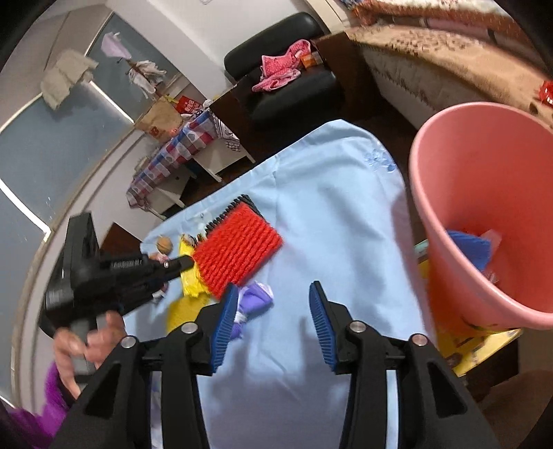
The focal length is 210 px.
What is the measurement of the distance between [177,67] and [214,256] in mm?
1984

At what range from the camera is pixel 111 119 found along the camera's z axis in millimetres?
1581

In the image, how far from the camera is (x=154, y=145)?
6.174ft

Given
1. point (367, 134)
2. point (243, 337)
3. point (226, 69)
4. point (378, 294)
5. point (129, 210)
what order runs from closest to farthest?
point (378, 294) < point (243, 337) < point (367, 134) < point (226, 69) < point (129, 210)

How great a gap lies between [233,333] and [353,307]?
111mm

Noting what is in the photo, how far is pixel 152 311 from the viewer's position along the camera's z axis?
0.992 ft

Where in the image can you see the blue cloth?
(328, 193)

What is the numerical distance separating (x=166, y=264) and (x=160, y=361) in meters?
0.168

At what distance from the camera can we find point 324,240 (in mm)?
194

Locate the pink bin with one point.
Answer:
[484,207]

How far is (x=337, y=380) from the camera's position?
11.8 cm

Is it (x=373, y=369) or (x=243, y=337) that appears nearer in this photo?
(x=373, y=369)

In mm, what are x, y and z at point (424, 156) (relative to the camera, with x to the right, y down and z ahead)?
(129, -68, 142)

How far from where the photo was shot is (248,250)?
0.208 metres

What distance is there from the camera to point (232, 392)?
0.507 ft

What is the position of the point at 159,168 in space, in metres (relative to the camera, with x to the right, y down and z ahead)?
(-0.947, -0.543, 1.488)

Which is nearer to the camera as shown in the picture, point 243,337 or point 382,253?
point 382,253

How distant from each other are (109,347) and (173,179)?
79.72 inches

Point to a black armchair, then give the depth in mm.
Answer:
(302, 99), 979 mm

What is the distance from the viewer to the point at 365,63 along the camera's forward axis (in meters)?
0.766
